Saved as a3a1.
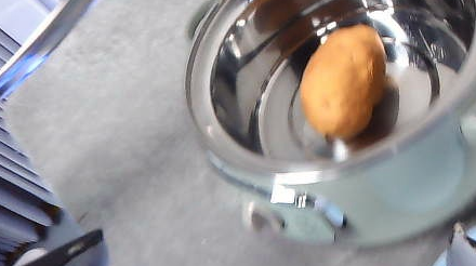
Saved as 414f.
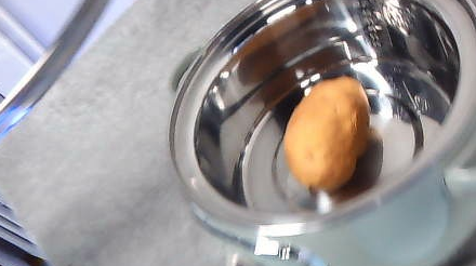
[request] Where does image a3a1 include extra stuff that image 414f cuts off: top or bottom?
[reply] Bottom.
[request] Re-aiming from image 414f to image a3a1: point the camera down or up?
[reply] Down.
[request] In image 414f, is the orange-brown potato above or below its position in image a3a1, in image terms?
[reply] Below.
